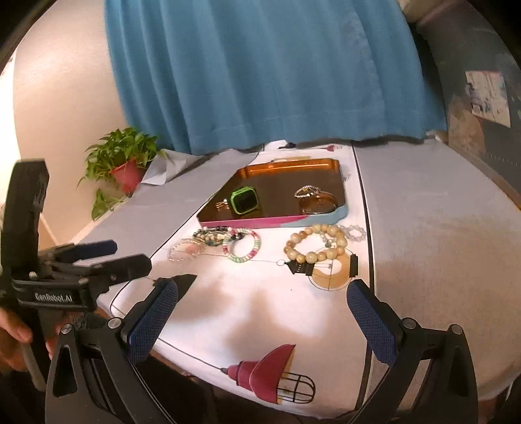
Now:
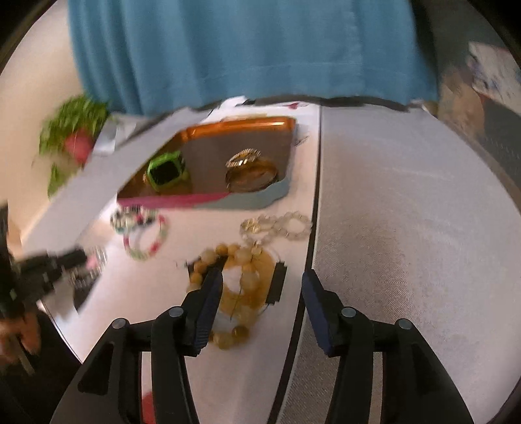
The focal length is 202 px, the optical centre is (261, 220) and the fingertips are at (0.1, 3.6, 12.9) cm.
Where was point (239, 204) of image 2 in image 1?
[315, 222]
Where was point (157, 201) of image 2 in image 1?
[242, 222]
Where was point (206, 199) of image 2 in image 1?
[287, 220]
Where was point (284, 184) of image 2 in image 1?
[344, 208]
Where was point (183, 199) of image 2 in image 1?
[265, 220]
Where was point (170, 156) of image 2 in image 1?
[250, 188]
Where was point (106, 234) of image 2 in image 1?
[196, 246]
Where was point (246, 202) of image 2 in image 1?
[320, 221]
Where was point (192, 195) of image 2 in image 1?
[272, 218]
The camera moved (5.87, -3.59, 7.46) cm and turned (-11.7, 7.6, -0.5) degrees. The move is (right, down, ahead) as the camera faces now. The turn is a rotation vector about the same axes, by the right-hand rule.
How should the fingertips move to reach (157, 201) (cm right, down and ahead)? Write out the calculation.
Match in image 1: (242, 222)
Lens distortion: too large to triangulate
Depth by eye ≈ 20.7 cm
Right of the camera ≈ -11.8 cm
Down from the camera ≈ -2.2 cm
Offset = (right, down, depth) - fingertips = (-11.8, -2.2, 20.7) - (0.1, 3.6, 12.9) = (-11.9, -5.8, 7.8) cm
Would closing now pinch that exact spot? no
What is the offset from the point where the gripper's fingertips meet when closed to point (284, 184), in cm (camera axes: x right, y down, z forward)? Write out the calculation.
Match in image 1: (344, 208)
Lens distortion: too large to triangulate
Depth by eye ≈ 18.7 cm
Right of the camera ≈ 2.2 cm
Down from the camera ≈ -3.5 cm
Offset = (right, down, depth) - fingertips = (2.2, -3.5, 18.7) - (0.1, 3.6, 12.9) = (2.1, -7.1, 5.8) cm
Would closing now pinch that exact spot? no
